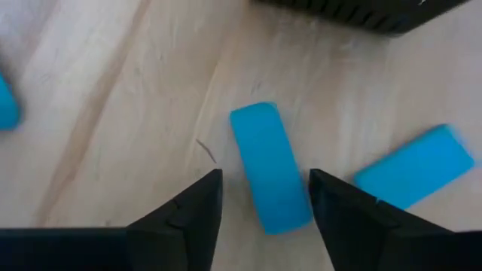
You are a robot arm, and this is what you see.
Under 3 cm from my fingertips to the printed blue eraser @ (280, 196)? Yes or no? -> Yes.
